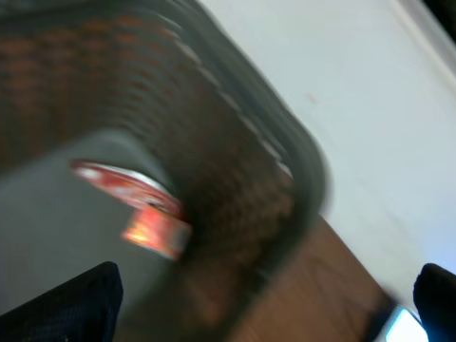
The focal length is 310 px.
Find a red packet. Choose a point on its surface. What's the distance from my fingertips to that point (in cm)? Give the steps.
Where the fingertips would meet: at (263, 280), depth ≈ 9.5 cm
Red packet: at (157, 232), depth ≈ 42.2 cm
Forward = object depth - fingertip depth = 42.2 - 9.5 = 32.7 cm
Right of the fingertips ≈ -14.9 cm
Down from the fingertips ≈ 5.0 cm
Straight-line distance = sqrt(forward^2 + right^2 + down^2) = sqrt(32.7^2 + (-14.9)^2 + 5.0^2) = 36.3 cm
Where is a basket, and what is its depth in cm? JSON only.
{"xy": [79, 67], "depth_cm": 32.4}
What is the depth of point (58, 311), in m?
0.071
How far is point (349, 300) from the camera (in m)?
0.644
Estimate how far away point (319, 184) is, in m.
0.316
